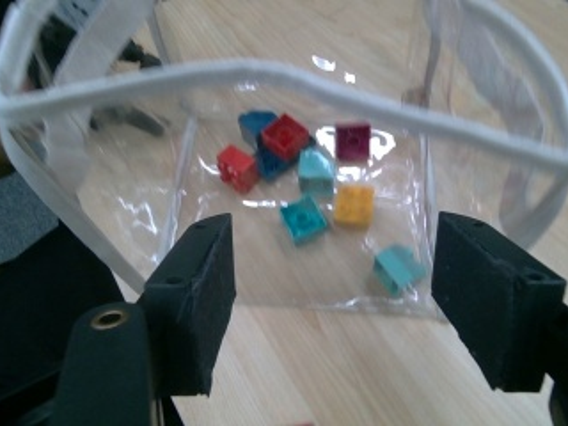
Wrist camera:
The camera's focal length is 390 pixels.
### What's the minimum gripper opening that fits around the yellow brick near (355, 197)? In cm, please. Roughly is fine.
3 cm

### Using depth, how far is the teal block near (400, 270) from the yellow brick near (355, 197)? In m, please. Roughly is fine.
0.08 m

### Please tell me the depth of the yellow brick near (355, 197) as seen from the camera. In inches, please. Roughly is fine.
13 in

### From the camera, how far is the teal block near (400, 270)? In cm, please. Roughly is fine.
29 cm

